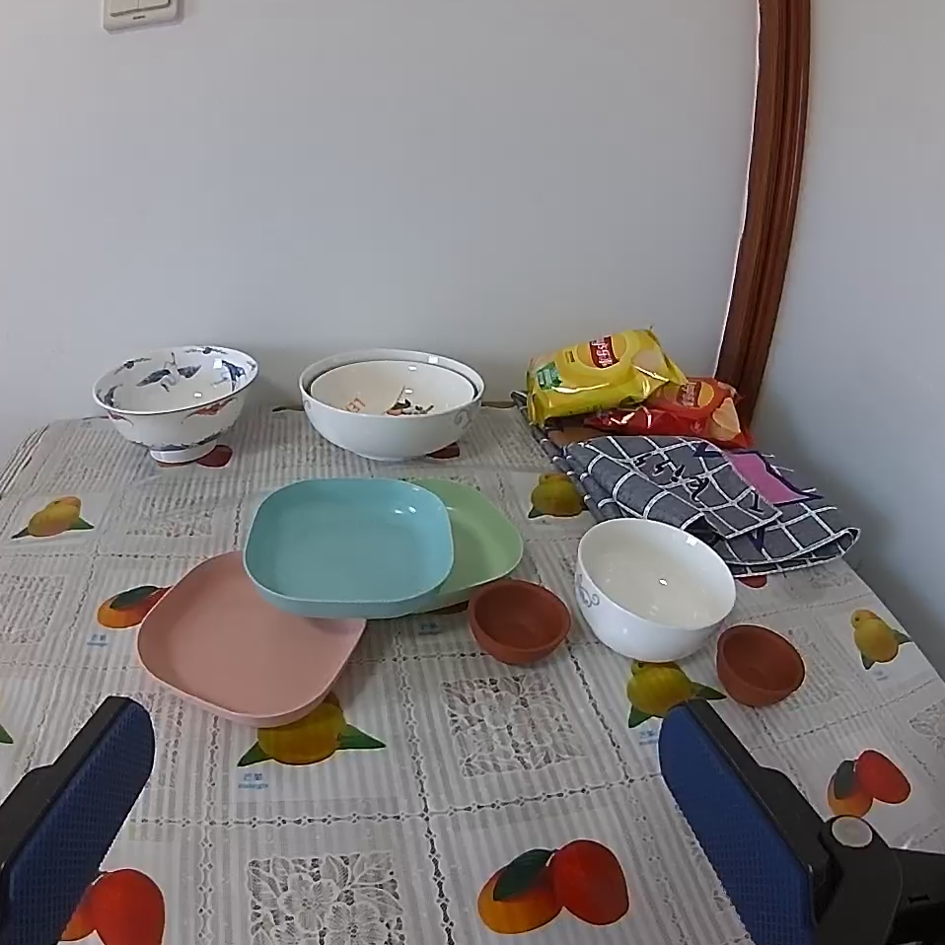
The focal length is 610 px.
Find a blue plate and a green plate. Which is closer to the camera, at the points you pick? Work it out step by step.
Blue plate: at (332, 549), depth ~ 44.3 cm
Green plate: at (486, 545), depth ~ 50.1 cm
Comparison: 44.3 < 50.1
Closer: blue plate
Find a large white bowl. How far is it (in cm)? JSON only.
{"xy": [388, 376], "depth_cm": 70.3}
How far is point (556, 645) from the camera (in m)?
0.39
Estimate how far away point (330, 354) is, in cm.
72.1
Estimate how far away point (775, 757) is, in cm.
33.5
